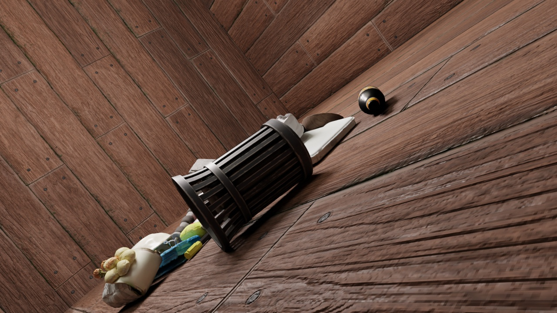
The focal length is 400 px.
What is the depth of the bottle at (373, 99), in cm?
90.6
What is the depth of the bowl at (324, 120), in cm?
110.8
